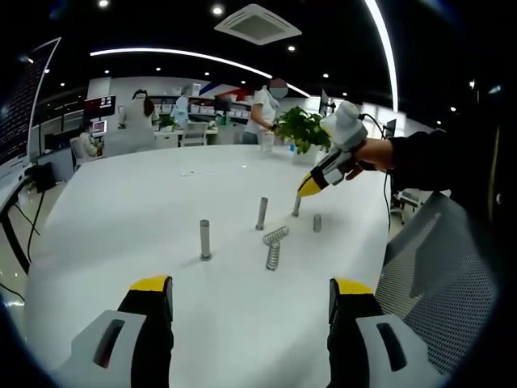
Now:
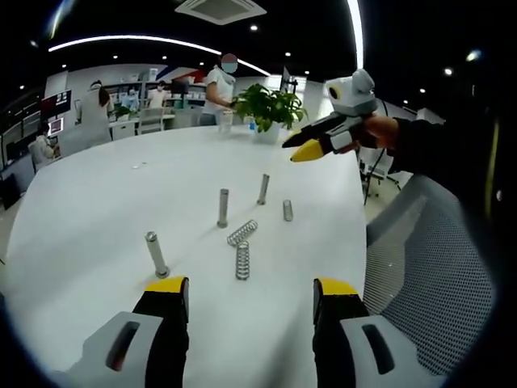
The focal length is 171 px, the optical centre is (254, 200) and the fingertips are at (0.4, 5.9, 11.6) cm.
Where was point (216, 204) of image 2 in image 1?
[255, 210]
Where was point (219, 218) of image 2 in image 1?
[257, 222]
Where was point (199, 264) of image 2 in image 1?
[237, 255]
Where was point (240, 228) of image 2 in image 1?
[274, 231]
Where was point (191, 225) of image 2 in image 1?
[233, 225]
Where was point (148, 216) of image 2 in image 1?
[190, 215]
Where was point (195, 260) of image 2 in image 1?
[234, 251]
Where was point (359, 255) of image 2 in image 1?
[376, 263]
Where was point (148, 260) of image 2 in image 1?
[193, 246]
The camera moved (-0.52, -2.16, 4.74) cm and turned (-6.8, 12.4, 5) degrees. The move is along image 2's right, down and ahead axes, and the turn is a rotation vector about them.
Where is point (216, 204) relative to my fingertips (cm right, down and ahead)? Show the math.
Same point in image 1: (255, 210)
Lens distortion: too large to triangulate
Depth by eye ≈ 30.2 cm
Right of the camera ≈ -6.9 cm
Down from the camera ≈ 0.7 cm
Offset = (right, down, depth) - fingertips = (-6.9, 0.7, 30.2) - (0.4, 5.9, 11.6) = (-7.3, -5.2, 18.6) cm
Between the fingers? no
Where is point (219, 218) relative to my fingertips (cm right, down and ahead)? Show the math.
Same point in image 1: (257, 222)
Lens distortion: small
With the camera's turn undone = (257, 222) rotated by (6.8, -12.4, -5) degrees = (221, 203)
Parallax in y = 203 - 218 = -15 px
Pixels from centre = 203 - 200 = 3 px
Depth = (focal length * move down - pixels from centre * move ahead) / parallax = (171 * (-2.16) - 3 * 4.74) / (-15) = (-369.36 - 14.22) / (-15) = -383.58 / (-15) = 25.6 cm
Right of the camera ≈ -5.4 cm
Down from the camera ≈ 2.8 cm
Offset = (right, down, depth) - fingertips = (-5.4, 2.8, 25.6) - (0.4, 5.9, 11.6) = (-5.8, -3.1, 14.0) cm
Between the fingers? no
